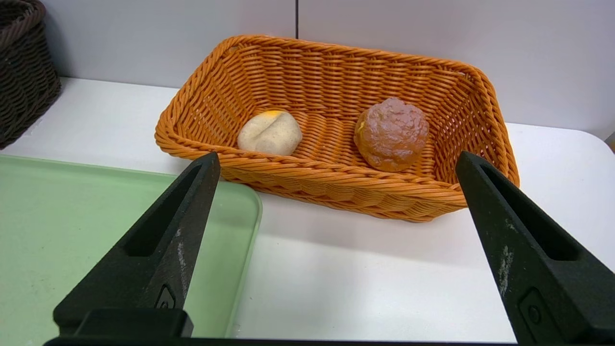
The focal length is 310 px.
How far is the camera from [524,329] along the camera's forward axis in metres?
0.083

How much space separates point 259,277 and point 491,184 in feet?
0.721

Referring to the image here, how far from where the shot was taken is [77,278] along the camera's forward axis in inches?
10.42

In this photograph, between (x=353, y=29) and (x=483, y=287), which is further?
(x=353, y=29)

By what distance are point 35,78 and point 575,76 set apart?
643mm

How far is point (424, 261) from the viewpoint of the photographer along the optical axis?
0.958 feet

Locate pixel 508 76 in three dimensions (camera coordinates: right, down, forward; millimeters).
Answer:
(236, -120, 369)

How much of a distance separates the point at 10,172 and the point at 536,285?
1.532 feet

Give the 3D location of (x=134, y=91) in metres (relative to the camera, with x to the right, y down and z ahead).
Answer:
(-0.249, -0.122, 0.442)

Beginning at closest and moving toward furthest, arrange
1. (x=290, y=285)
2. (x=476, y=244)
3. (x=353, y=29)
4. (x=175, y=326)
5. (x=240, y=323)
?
(x=175, y=326) < (x=240, y=323) < (x=290, y=285) < (x=476, y=244) < (x=353, y=29)

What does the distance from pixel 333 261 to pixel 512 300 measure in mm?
209

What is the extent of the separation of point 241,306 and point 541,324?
22.5 cm

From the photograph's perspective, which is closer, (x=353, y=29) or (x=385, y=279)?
(x=385, y=279)

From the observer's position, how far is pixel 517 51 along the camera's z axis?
1.135 feet

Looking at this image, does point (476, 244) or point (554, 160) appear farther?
point (554, 160)

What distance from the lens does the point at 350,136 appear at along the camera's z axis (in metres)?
0.371

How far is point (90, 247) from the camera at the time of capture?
0.285m

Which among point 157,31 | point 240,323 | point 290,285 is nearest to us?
point 240,323

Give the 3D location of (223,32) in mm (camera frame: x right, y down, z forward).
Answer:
(-104, -174, 374)

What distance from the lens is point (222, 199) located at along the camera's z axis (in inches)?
12.87

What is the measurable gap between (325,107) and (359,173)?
17.7 centimetres

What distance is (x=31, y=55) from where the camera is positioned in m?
0.365

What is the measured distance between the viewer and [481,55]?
354 millimetres
